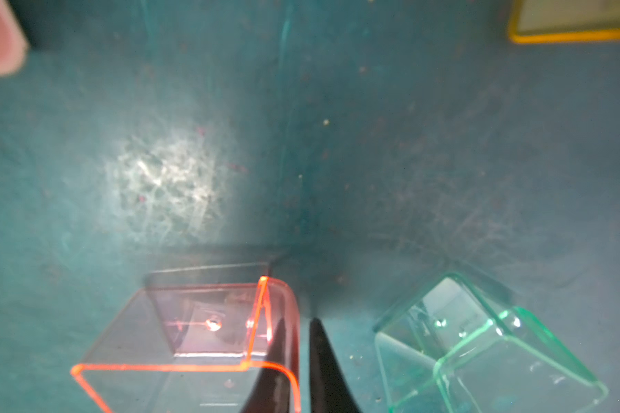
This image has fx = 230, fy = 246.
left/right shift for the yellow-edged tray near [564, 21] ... Right: 63 mm.
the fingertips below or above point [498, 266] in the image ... Below.
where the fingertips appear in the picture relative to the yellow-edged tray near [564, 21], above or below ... Below.
